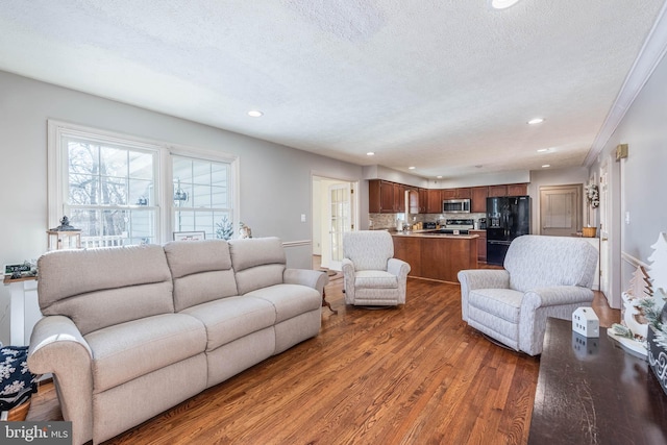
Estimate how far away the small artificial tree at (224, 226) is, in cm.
382.0
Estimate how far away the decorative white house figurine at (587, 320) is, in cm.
144.0
